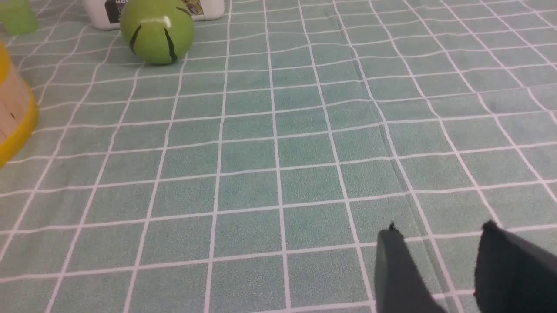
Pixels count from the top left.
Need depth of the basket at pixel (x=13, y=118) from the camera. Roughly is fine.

Around 35 cm

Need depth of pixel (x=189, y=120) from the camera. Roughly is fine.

Around 38 cm

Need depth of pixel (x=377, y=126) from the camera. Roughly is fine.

Around 36 cm

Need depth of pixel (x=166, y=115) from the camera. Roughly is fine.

Around 39 cm

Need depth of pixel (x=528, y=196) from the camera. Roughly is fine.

Around 29 cm

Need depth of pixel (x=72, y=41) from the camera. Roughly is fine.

Around 52 cm

